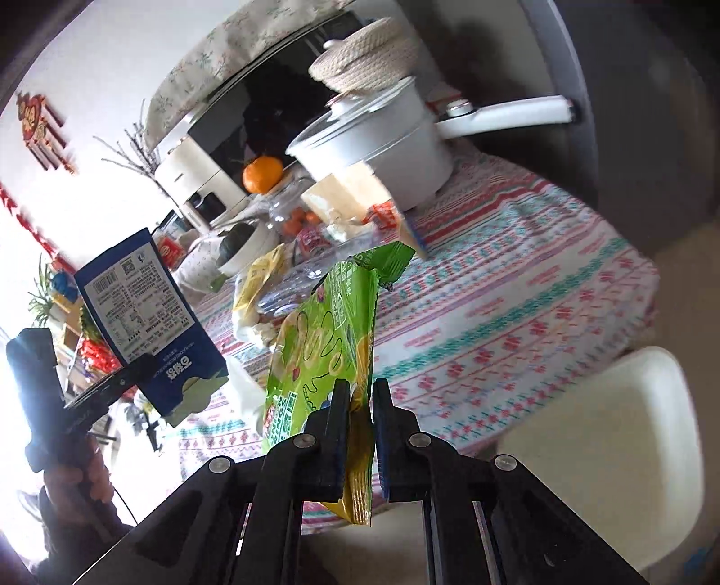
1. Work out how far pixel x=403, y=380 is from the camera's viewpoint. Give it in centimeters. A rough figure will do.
About 26 cm.
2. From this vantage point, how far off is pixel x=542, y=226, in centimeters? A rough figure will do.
About 25 cm.
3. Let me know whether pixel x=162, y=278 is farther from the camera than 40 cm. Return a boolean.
False
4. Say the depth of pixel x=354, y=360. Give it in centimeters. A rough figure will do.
About 13 cm.
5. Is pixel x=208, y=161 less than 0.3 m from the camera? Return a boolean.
False
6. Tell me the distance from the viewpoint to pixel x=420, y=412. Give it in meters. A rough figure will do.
About 0.23 m.
